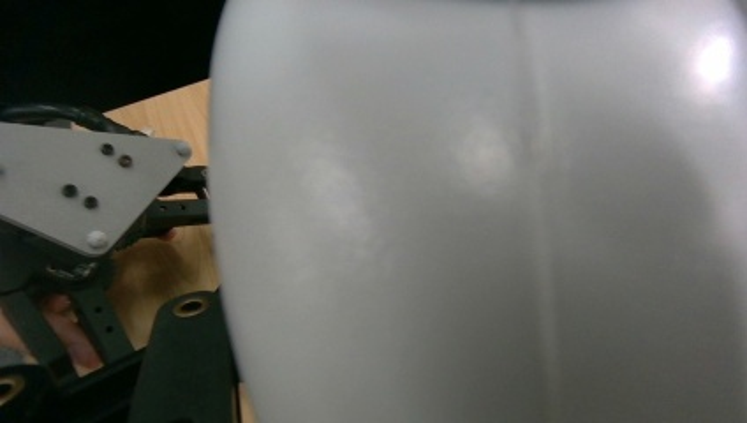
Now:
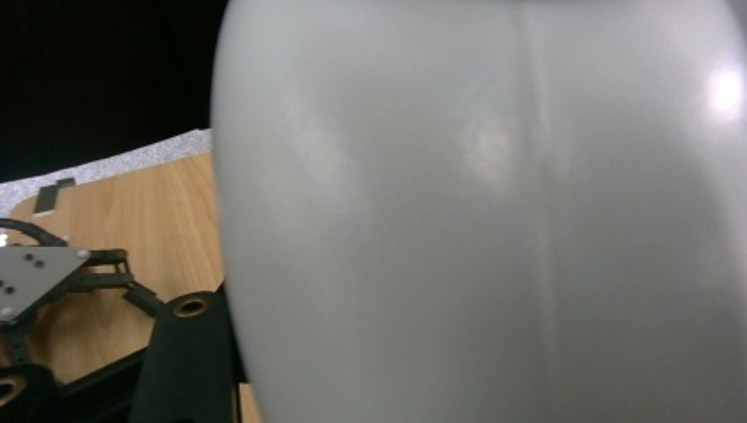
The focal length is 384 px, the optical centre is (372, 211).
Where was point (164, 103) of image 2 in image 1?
[147, 54]
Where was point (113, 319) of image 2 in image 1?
[200, 270]
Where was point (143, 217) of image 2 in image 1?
[199, 145]
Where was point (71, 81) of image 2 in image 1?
[32, 30]
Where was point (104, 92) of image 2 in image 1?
[75, 43]
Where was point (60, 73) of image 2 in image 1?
[17, 19]
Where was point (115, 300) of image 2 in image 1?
[196, 248]
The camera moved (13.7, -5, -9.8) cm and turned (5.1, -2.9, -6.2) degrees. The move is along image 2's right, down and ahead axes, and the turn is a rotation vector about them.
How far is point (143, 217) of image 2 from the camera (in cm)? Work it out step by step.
Match in image 1: (199, 145)
Lens distortion: small
Corrected for the turn = (199, 145) rotated by (-5.1, 2.9, 6.2) degrees = (230, 164)
Disparity in x = 230 - 143 = 87 px
Pixels from centre = 230 - 372 = -142 px
Depth = (focal length * move right - pixels from centre * move ahead) / disparity = (384 * 13.7 - (-142) * (-9.8)) / 87 = (5260.8 - 1391.6) / 87 = 3869.2 / 87 = 44.5 cm
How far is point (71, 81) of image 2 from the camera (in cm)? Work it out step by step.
Match in image 1: (32, 30)
Lens distortion: small
Corrected for the turn = (32, 30) rotated by (-5.1, 2.9, 6.2) degrees = (95, 45)
Disparity in y = 45 - 81 = -36 px
Pixels from centre = 45 - 211 = -166 px
Depth = (focal length * move down - pixels from centre * move ahead) / disparity = (384 * (-5) - (-166) * (-9.8)) / (-36) = (-1920 - 1626.8) / (-36) = -3546.8 / (-36) = 98.5 cm
